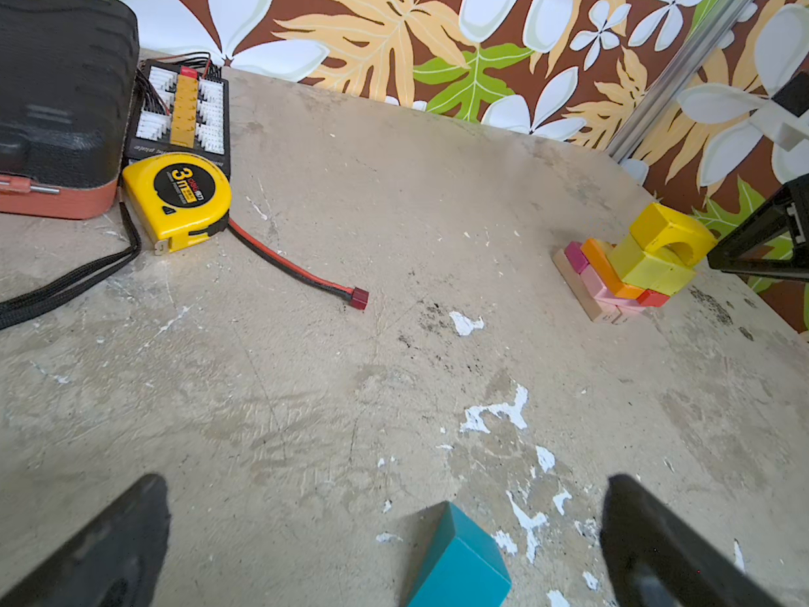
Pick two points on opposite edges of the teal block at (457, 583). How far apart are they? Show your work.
Physical span ~ 3.6 cm
Opposite edges: (420, 569), (503, 602)
Apparent span = sqrt((503 - 420)**2 + (602 - 569)**2) = 89 px
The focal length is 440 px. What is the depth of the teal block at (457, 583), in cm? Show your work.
Depth = focal length * physical span / apparent span = 440 * 3.6 / 89 = 17.8 cm
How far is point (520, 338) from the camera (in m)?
0.344
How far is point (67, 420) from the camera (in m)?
0.187
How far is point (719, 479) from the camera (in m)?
0.325
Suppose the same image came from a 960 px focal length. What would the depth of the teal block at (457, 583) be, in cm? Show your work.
Depth = focal length * physical span / apparent span = 960 * 3.6 / 89 = 38.8 cm
